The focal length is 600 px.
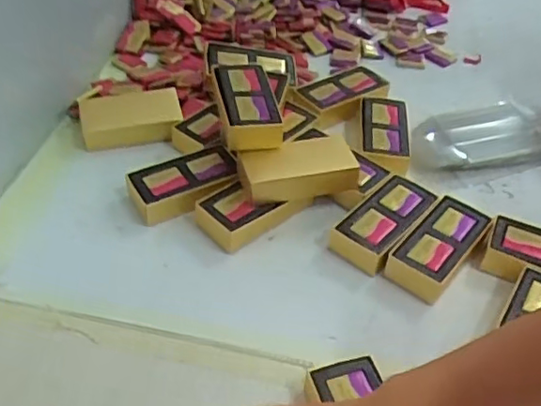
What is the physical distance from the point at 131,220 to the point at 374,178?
25.8 centimetres

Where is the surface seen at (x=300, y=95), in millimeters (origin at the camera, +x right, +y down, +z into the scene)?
(36, -132, 735)

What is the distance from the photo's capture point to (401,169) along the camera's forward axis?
65.2 centimetres

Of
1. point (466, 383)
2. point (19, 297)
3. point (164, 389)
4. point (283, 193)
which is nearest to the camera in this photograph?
point (466, 383)

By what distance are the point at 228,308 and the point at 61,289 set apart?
15.2 centimetres

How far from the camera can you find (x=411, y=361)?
52.1 cm

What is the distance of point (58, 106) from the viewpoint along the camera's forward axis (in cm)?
76.1

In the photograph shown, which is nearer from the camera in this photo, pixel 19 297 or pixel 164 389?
pixel 164 389

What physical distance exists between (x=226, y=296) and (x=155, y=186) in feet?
0.462

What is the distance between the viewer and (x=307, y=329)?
53.6 cm

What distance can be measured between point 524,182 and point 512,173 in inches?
0.65

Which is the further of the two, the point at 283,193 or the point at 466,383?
the point at 283,193

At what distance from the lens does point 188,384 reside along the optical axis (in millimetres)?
491

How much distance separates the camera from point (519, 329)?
354 millimetres

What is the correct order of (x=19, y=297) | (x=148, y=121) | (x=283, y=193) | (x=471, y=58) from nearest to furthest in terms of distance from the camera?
(x=19, y=297)
(x=283, y=193)
(x=148, y=121)
(x=471, y=58)

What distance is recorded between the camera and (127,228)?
2.000ft

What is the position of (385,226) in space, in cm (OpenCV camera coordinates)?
(11.2, 2.3, 58.6)

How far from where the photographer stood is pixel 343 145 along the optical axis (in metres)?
0.631

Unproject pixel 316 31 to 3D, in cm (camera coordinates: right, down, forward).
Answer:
(6.8, -25.7, 89.5)

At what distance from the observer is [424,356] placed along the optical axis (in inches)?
20.65

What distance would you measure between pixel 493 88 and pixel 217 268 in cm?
60.3

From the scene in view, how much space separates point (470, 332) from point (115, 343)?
313 millimetres

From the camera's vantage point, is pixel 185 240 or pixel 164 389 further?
pixel 185 240
